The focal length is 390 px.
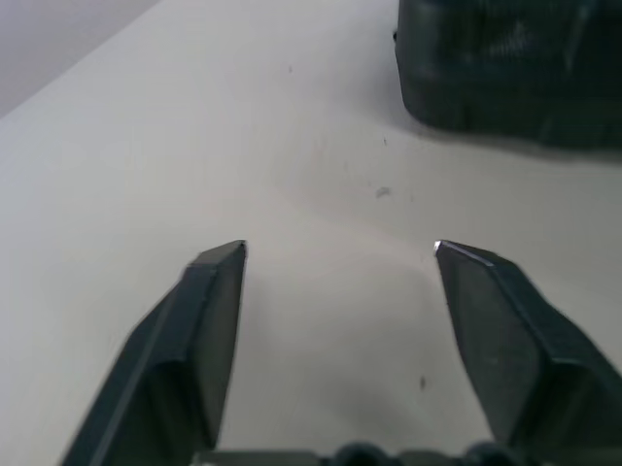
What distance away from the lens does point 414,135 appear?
6.13 inches

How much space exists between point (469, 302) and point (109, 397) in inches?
2.74

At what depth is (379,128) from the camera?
16.1 cm

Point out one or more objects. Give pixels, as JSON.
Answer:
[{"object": "case", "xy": [505, 68]}]

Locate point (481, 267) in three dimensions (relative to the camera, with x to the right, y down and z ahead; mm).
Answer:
(34, 7, 77)

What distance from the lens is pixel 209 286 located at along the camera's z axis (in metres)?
0.07

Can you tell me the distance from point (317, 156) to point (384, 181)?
31 mm

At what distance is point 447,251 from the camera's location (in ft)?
0.30

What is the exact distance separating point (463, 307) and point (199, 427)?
5.9cm

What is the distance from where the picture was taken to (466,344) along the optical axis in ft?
0.27

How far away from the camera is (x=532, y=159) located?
0.457ft

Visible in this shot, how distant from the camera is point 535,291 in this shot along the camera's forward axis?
2.69 inches

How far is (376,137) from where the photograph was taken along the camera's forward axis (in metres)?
0.16

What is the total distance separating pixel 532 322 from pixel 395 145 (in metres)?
0.10

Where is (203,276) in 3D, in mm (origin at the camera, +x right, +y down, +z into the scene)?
(-20, 8, 73)
